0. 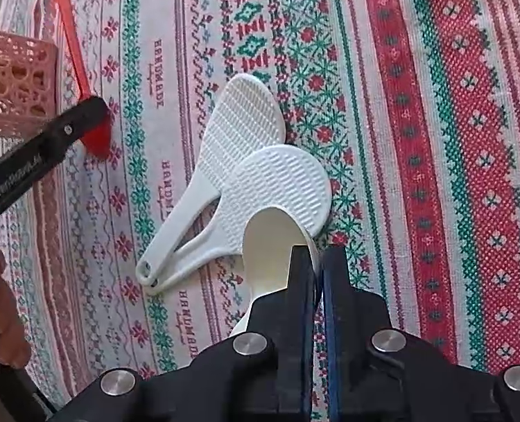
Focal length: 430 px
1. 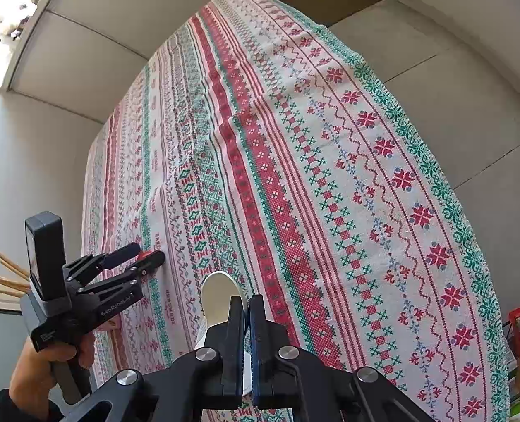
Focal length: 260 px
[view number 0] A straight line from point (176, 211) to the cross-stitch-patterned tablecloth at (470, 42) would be 16 centimetres long.
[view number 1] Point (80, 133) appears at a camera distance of 89 centimetres.
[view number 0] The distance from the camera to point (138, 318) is 26 centimetres.
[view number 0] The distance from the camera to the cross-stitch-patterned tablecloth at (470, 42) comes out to 14 centimetres.
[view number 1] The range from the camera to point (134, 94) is 50 centimetres.
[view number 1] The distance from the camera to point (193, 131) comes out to 31 centimetres.
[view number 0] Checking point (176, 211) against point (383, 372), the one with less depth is point (383, 372).
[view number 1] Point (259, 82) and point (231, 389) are 29 centimetres apart.
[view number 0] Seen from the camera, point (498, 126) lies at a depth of 13 centimetres.
